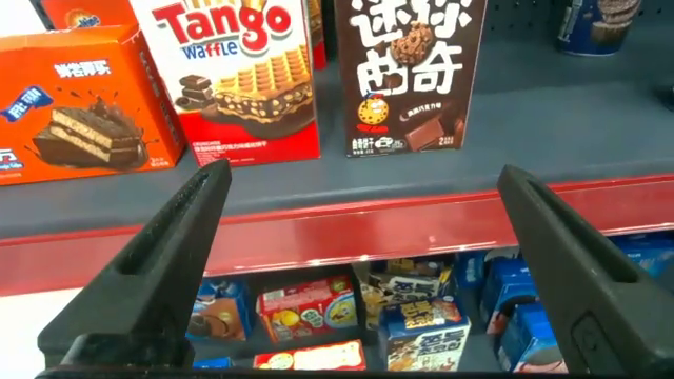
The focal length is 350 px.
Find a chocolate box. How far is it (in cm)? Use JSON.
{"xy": [408, 40], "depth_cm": 21.1}
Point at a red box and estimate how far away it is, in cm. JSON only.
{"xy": [305, 310], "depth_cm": 57.6}
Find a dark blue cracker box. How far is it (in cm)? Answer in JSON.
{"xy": [424, 325], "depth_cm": 44.0}
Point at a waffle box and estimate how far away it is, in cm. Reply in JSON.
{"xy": [228, 43], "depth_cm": 21.3}
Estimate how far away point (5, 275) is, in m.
0.240
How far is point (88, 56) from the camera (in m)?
0.219
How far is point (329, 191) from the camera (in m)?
0.243
